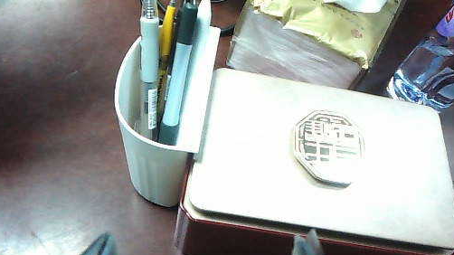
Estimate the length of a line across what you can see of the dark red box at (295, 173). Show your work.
Real span ~ 15.2 cm
Endpoints: (191, 160), (453, 194)
Span in the image = sqrt((453 - 191)**2 + (194 - 160)**2) = 264 px
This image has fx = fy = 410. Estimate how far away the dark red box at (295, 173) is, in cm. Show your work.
Distance from the camera = focal length * real span / span in the image = 410 * 15.2 / 264 = 23.6 cm
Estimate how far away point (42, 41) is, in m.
0.358
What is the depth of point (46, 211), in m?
0.283
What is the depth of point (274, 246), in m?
0.242
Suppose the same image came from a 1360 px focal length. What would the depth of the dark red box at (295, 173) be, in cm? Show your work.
Distance from the camera = focal length * real span / span in the image = 1360 * 15.2 / 264 = 78.3 cm
